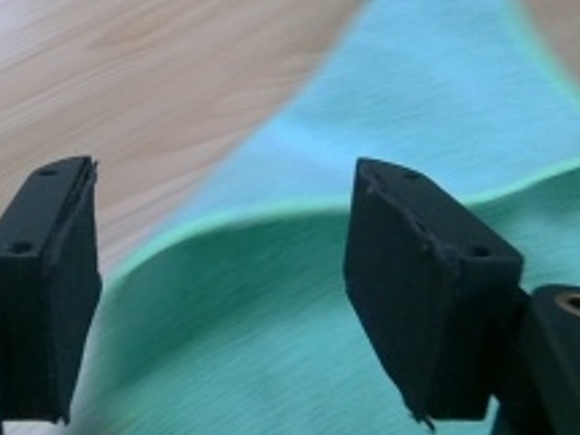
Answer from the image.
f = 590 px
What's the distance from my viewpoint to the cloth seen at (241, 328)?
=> Estimated at 0.193 m.
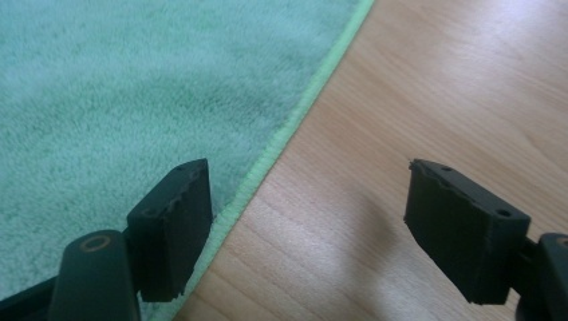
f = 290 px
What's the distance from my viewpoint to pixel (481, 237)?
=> Estimated at 0.066 m.
